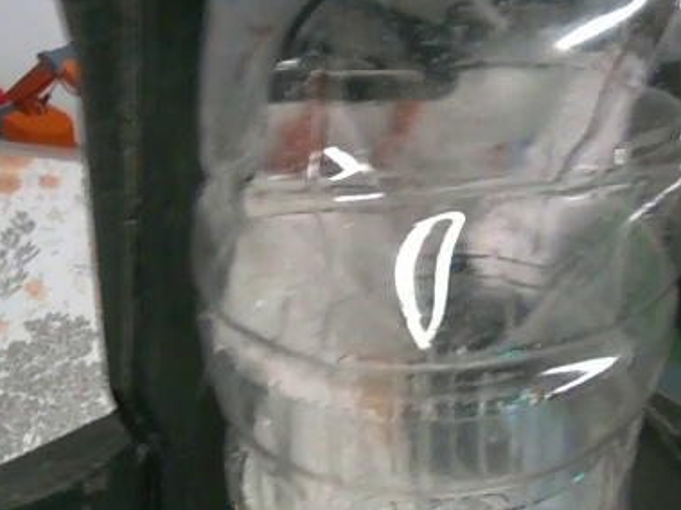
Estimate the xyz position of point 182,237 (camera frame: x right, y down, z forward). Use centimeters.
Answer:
(-2.0, -0.2, 9.1)

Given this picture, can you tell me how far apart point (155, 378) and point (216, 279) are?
0.016 m

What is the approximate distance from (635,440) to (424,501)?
0.033 meters

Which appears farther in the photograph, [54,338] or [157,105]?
[54,338]

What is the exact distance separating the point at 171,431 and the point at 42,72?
0.744 metres

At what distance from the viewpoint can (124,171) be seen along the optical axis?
3.11 inches

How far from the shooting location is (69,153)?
752 millimetres

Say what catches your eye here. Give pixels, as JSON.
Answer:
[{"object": "clear plastic bottle", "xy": [448, 290]}]

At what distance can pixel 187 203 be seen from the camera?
92mm

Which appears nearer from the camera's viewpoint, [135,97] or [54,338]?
[135,97]

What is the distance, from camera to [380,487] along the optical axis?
9.9 centimetres

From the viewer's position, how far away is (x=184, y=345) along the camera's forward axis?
9.2 cm

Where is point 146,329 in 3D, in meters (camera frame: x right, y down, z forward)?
(-0.021, 0.008, 0.081)

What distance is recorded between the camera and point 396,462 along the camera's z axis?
9.7 centimetres

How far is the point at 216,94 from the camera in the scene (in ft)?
0.305

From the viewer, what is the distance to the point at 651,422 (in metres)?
0.100
